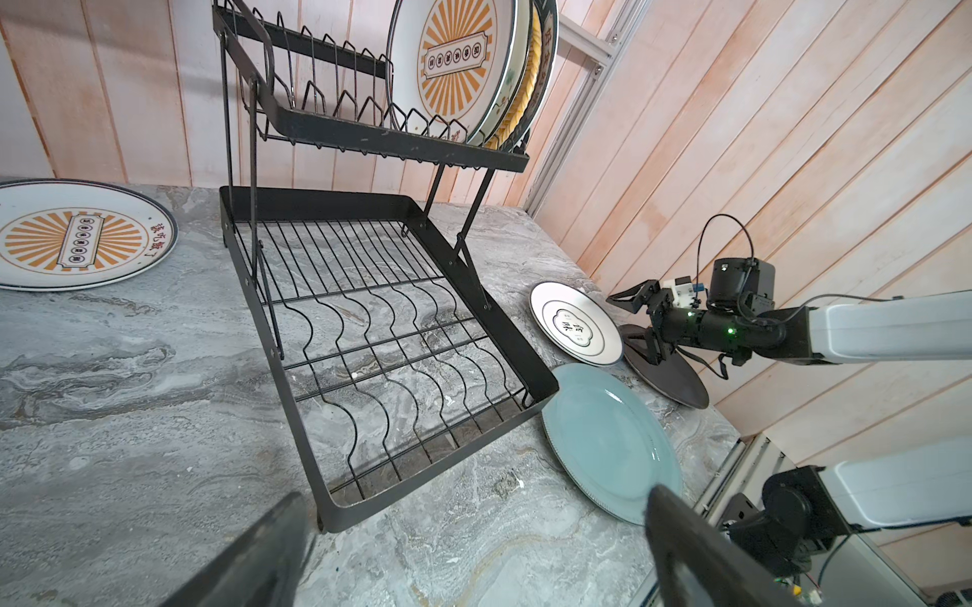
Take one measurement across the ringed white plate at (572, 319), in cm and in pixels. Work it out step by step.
Actual size: about 19.8 cm
Edge pixels: (534, 288), (618, 359)
Size in pixels = sqrt((618 - 534)^2 + (359 - 288)^2) = 110 px
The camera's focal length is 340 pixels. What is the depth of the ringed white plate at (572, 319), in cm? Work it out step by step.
Depth = focal length * actual size / size in pixels = 340 * 19.8 / 110 = 61.2 cm
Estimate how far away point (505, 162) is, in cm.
37.0
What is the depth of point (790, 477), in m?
0.392
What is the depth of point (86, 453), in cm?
26.5
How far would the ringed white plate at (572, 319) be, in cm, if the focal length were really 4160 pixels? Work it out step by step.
Depth = focal length * actual size / size in pixels = 4160 * 19.8 / 110 = 748.8 cm
